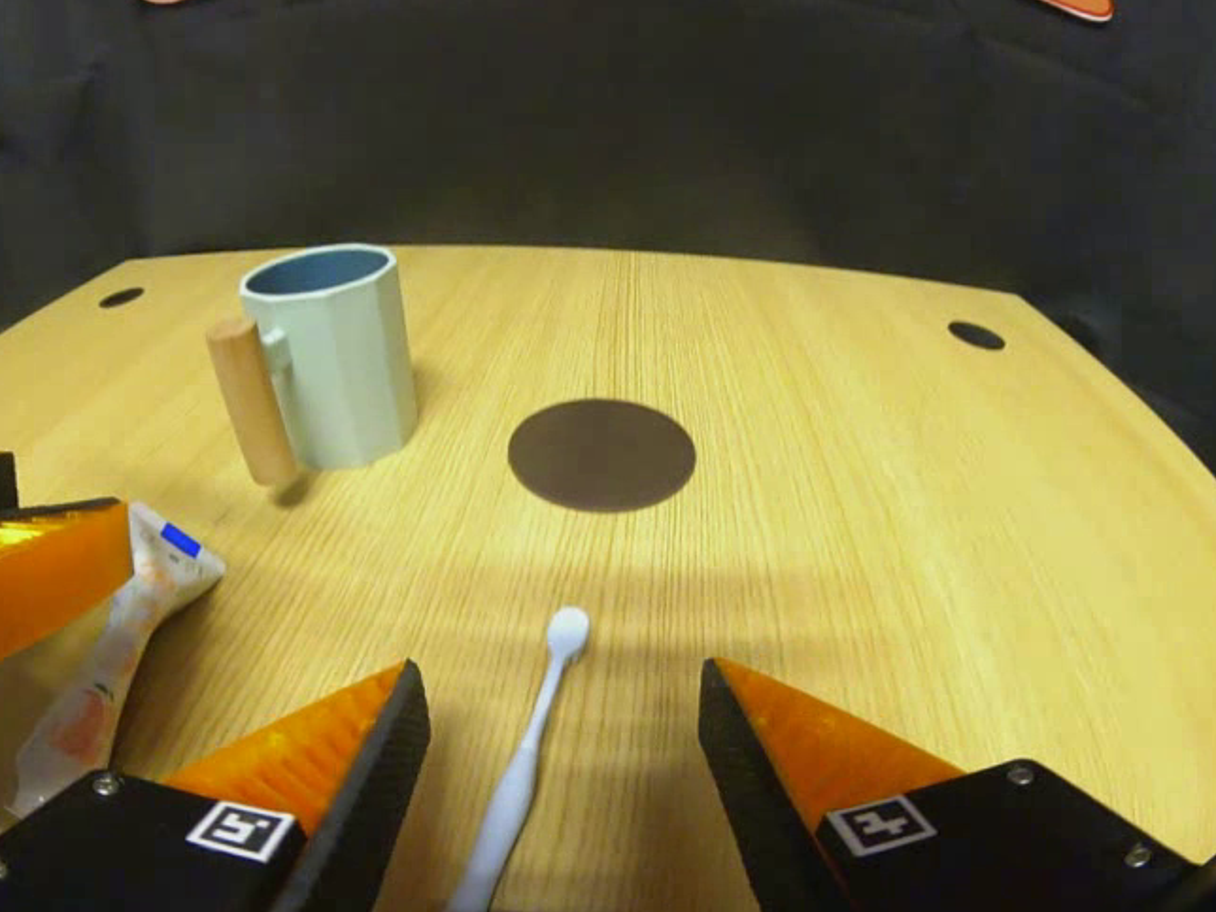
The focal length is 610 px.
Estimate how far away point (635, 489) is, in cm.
24.3
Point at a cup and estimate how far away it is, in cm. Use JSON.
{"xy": [337, 354], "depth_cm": 22.7}
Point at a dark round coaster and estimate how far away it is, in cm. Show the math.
Location: (601, 456)
Edges: (506, 456), (695, 456)
Span in the image = 695 − 506 = 189 px
Actual span ≈ 8.3 cm
Distance = focal length × actual span / span in the image = 610 × 8.3 / 189 = 26.8 cm
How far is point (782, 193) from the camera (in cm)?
46.0
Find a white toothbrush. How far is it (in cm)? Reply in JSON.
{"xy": [497, 824], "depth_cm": 12.1}
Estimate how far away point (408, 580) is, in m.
0.204
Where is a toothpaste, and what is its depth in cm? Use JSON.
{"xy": [110, 656], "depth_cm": 13.1}
